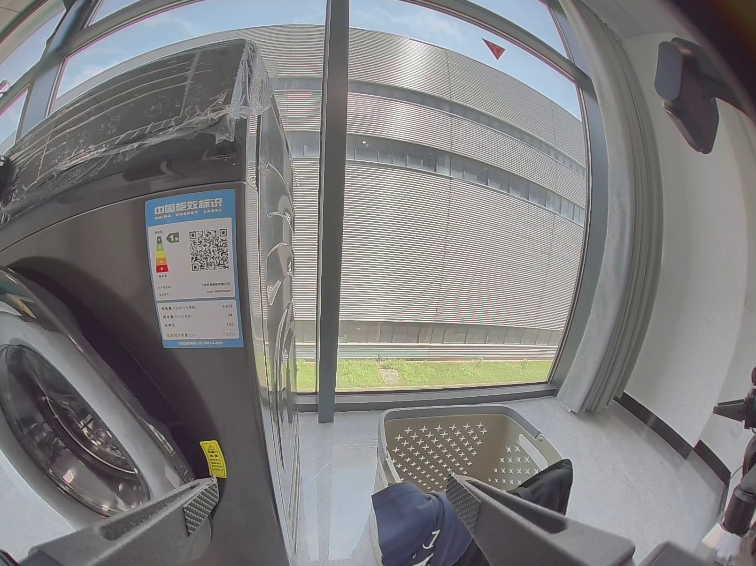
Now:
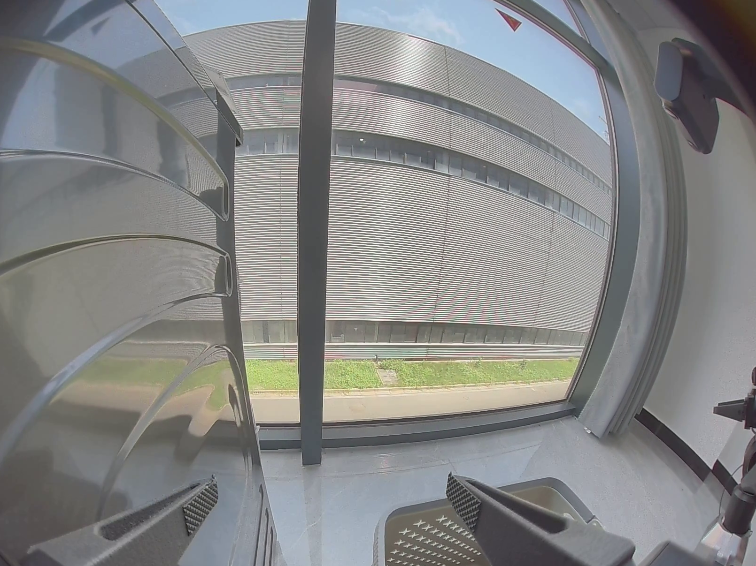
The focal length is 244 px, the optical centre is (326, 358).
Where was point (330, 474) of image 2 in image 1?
[341, 429]
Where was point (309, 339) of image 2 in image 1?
[327, 317]
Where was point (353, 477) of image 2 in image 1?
[360, 432]
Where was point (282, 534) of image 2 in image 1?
[304, 470]
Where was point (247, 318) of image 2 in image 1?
hidden
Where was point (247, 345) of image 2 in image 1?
hidden
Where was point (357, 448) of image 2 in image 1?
[362, 412]
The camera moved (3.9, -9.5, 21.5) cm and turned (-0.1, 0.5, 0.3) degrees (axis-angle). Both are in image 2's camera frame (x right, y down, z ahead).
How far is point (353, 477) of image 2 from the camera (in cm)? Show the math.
Match in image 1: (360, 432)
Lens distortion: too large to triangulate
Estimated depth: about 75.4 cm
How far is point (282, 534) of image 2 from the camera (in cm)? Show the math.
Match in image 1: (304, 470)
Lens distortion: too large to triangulate
Estimated depth: about 56.3 cm
